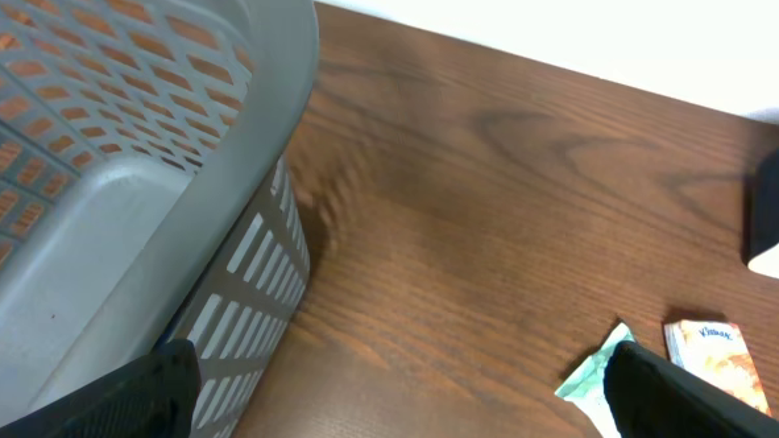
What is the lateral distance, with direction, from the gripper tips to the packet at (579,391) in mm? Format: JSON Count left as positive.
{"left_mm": -151}
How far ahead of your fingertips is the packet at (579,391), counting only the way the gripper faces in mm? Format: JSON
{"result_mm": 182}
